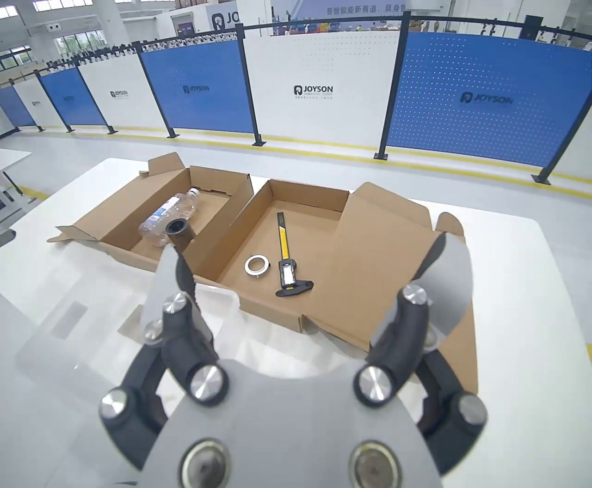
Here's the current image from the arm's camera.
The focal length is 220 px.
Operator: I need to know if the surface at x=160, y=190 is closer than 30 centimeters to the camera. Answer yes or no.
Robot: no
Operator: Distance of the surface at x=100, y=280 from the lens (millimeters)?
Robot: 477 millimeters or so.
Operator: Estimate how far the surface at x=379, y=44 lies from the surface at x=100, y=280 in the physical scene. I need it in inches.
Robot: About 92.9 inches.
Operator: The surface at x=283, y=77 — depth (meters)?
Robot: It's roughly 2.173 meters from the lens.
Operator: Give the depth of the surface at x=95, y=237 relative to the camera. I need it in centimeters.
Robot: About 48.7 centimeters from the camera.
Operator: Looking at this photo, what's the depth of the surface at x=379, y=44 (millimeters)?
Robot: Its depth is about 1715 millimeters.
